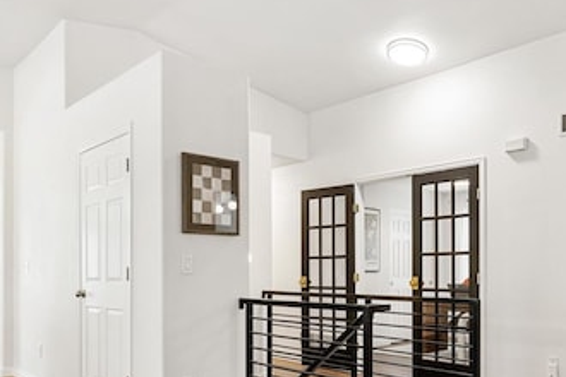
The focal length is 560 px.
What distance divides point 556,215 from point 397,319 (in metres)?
3.83

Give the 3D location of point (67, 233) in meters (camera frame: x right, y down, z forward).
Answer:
(-1.81, 0.42, 5.13)

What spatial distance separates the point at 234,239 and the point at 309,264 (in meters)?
2.98

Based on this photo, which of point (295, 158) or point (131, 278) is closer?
point (131, 278)

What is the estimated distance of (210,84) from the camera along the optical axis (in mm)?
3991

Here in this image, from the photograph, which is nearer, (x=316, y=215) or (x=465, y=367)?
(x=465, y=367)

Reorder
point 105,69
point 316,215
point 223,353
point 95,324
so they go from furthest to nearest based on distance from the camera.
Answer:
point 316,215 > point 105,69 > point 95,324 > point 223,353

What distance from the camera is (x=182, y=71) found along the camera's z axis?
12.7ft

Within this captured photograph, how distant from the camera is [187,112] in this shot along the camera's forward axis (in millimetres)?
3863

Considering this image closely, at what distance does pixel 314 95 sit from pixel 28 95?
289 cm

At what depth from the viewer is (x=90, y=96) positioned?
4848 millimetres

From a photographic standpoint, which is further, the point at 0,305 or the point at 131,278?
the point at 0,305

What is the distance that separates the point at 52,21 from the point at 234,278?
306 centimetres

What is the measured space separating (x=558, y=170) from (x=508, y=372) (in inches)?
68.9

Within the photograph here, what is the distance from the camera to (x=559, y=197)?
13.7ft

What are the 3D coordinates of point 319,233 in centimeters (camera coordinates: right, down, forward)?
(46, 55, 665)

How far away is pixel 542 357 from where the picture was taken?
4.13m

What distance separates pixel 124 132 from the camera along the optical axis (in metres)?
4.22

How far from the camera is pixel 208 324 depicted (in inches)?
147

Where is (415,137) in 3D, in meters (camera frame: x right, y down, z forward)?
(1.34, -0.50, 5.50)

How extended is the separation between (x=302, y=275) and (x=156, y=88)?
359cm

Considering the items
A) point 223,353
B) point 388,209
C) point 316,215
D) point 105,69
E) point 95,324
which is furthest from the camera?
point 388,209

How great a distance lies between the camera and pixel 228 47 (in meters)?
5.62
